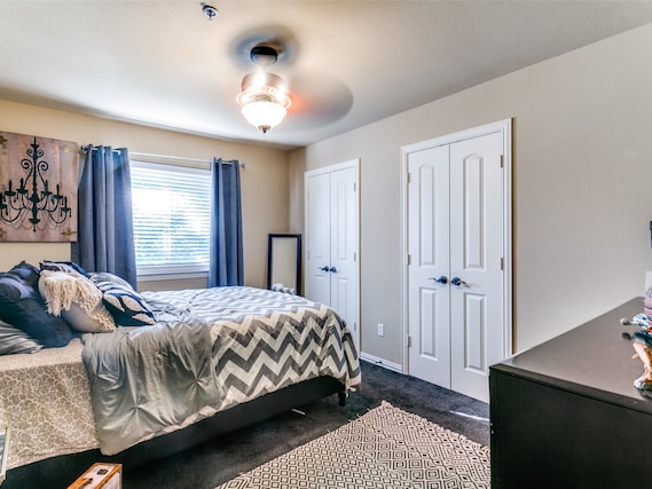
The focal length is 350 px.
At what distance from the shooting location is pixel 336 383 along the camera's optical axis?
2.67 m

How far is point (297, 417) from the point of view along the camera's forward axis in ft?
8.38

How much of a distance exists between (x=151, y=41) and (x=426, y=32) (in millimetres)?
1673

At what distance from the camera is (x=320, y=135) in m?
4.14

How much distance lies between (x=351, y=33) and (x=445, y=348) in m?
2.58

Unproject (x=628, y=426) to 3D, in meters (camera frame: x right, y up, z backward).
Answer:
(0.60, -0.36, -0.72)

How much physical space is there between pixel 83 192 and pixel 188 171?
1.11 meters

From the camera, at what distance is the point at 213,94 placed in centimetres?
288

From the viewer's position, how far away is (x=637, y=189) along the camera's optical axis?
84.7 inches

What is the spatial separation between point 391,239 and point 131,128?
2962 mm

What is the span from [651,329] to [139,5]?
102 inches

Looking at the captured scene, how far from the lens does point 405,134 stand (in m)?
3.40

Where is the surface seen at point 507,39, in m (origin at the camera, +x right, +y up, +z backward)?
(1.12, 1.27, -2.20)

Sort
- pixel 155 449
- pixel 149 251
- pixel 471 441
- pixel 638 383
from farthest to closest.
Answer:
pixel 149 251 → pixel 471 441 → pixel 155 449 → pixel 638 383

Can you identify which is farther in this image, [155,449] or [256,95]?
[256,95]

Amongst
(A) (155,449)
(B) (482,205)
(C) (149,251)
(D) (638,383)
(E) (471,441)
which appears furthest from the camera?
(C) (149,251)

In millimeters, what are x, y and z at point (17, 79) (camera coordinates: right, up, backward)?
(-2341, 1252, -2523)

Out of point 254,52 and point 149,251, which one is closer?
point 254,52

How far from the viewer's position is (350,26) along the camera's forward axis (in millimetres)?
1998

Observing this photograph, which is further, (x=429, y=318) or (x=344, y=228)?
(x=344, y=228)

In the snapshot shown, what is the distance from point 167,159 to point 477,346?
3635 millimetres

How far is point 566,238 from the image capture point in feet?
7.99

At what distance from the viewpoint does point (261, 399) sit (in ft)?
7.45
